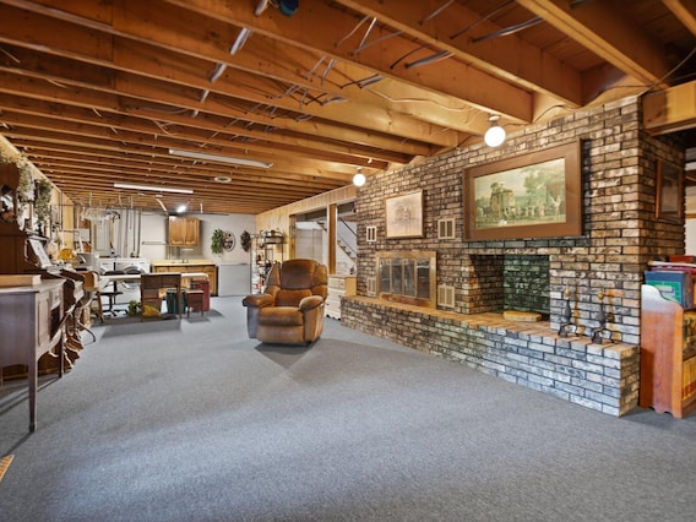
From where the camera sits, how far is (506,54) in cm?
259

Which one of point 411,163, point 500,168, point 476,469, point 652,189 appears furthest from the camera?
point 411,163

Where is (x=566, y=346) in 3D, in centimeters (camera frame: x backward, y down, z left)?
(-313, 71, -181)

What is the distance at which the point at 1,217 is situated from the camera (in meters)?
3.53

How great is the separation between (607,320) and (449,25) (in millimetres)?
2620

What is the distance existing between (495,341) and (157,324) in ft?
17.6

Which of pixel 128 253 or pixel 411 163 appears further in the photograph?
pixel 128 253

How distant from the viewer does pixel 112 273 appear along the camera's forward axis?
7510 mm

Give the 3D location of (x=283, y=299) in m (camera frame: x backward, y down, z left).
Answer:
(-5.20, 0.54, 0.91)

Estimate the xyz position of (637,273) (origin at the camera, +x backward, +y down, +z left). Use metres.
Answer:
(-2.98, 0.10, -2.28)

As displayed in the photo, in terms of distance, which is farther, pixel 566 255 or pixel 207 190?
pixel 207 190

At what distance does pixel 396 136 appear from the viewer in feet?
14.9

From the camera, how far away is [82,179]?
635 centimetres

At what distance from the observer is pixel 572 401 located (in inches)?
121

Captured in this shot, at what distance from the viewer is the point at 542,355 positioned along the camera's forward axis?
3.30 m

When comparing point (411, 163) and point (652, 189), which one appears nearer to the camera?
point (652, 189)

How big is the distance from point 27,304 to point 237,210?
8284 mm

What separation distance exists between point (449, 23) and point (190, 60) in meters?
1.84

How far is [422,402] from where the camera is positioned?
9.91 feet

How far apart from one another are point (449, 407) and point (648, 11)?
9.89 ft

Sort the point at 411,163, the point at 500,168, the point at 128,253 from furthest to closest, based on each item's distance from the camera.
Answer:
the point at 128,253
the point at 411,163
the point at 500,168

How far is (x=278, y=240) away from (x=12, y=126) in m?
5.85

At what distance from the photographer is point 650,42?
266cm
